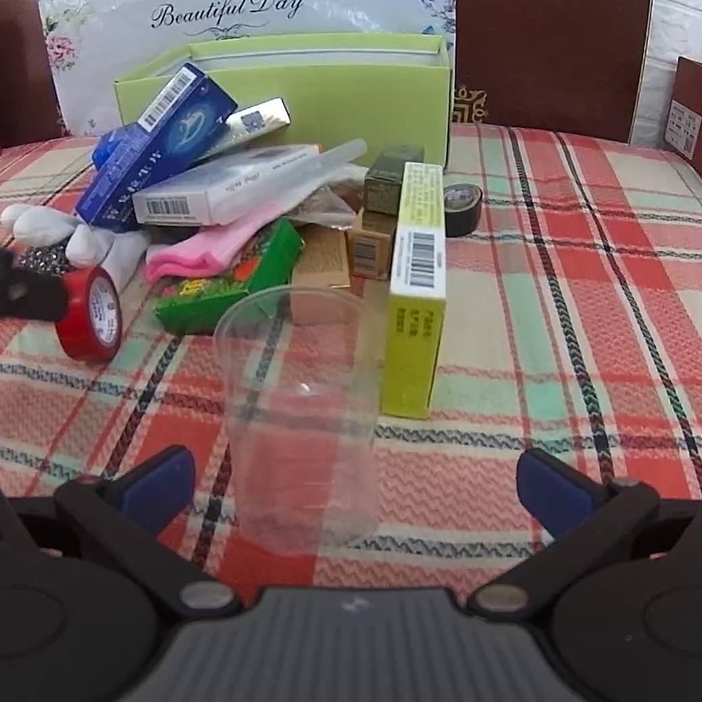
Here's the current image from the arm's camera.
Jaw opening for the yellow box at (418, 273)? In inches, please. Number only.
0.8
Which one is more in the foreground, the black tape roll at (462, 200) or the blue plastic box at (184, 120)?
blue plastic box
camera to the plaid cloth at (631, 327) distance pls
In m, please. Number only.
0.256
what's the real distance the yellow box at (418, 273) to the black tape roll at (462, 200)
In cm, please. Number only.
16.7
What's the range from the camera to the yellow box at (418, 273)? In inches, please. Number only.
7.2
